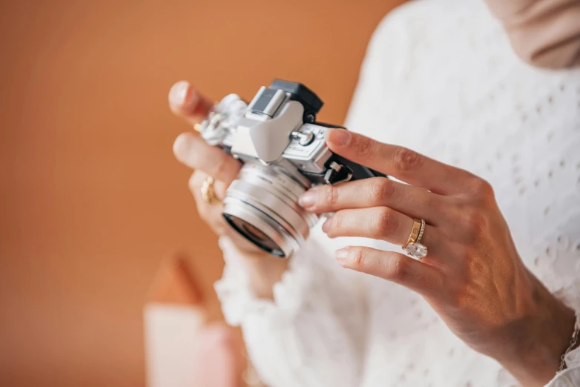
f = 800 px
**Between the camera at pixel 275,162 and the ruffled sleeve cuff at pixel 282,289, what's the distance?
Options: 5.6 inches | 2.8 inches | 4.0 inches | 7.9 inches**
5.6 inches

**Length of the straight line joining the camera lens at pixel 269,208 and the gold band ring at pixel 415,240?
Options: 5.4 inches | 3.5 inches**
3.5 inches

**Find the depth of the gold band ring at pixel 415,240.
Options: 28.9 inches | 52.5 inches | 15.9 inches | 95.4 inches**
15.9 inches

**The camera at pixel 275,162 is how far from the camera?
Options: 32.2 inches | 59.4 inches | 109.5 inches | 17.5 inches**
17.5 inches

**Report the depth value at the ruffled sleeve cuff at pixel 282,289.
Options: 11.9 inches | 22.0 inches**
22.0 inches

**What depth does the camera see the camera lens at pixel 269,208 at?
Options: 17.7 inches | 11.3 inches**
17.7 inches

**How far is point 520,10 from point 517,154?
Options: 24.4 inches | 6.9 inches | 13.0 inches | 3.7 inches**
3.7 inches

